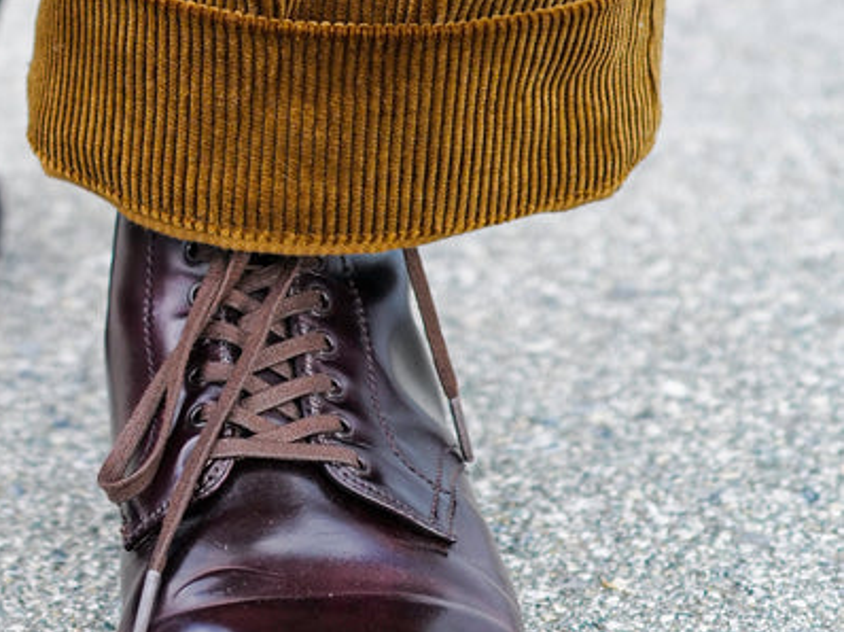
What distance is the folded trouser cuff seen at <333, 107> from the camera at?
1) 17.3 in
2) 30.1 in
2)
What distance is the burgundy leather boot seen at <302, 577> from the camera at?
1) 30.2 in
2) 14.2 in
1)
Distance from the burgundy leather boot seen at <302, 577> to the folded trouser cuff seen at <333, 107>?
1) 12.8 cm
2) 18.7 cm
1)
